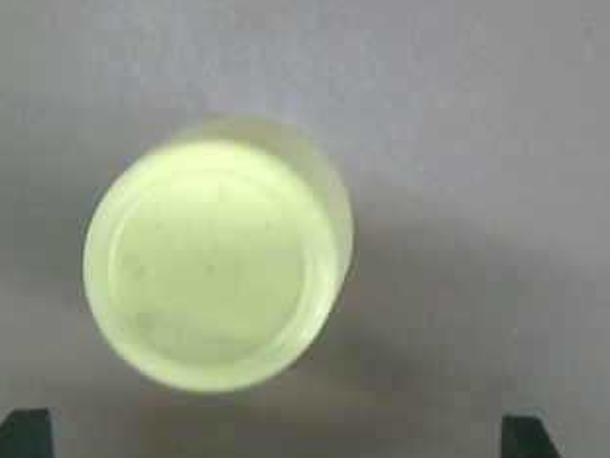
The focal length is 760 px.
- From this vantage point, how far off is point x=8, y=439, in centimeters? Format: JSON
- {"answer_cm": 14.2}
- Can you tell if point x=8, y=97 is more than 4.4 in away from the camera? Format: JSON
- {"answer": true}
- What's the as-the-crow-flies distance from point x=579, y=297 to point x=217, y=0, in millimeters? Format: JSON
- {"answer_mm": 154}
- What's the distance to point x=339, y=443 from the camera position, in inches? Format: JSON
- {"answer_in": 10.1}
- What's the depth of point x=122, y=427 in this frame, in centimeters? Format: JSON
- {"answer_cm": 25.4}
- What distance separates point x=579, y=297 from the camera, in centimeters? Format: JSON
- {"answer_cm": 25.3}
